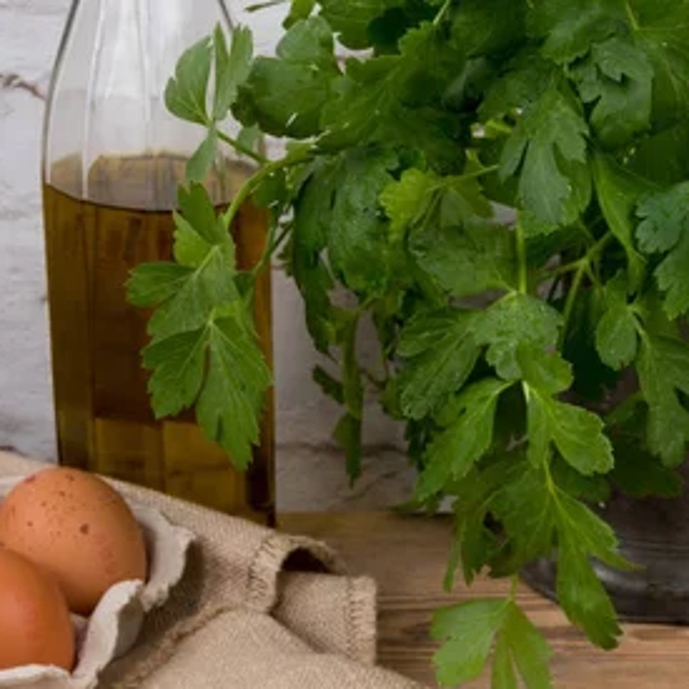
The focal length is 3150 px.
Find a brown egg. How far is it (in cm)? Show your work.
Position in the image: (73, 534)
Opposite edges: (13, 489), (144, 577)
Span in the image = sqrt((144 - 13)^2 + (577 - 489)^2) = 158 px
Physical span: about 4.8 cm
Distance = focal length * physical span / span in the image = 3150 * 4.8 / 158 = 95.7 cm
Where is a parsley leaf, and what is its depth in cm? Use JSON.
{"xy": [509, 660], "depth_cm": 87.9}
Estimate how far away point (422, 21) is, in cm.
87.2
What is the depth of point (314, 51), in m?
0.898
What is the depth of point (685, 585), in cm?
102.9
